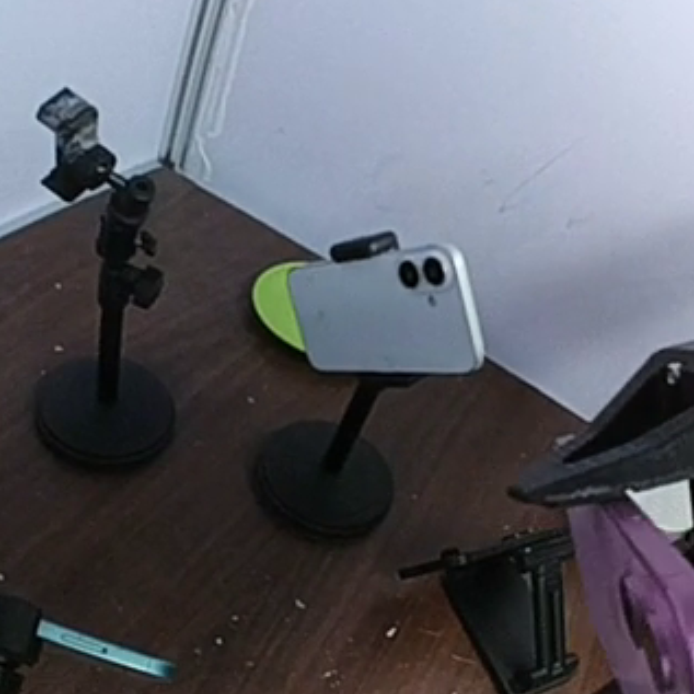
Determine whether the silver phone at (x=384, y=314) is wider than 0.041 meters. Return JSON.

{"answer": true}

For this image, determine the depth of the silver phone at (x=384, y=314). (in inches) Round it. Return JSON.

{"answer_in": 16}

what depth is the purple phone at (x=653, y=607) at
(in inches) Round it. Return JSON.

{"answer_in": 5}

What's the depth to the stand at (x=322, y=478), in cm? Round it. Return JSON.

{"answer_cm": 57}

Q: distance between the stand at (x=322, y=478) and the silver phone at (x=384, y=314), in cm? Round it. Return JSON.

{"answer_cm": 20}

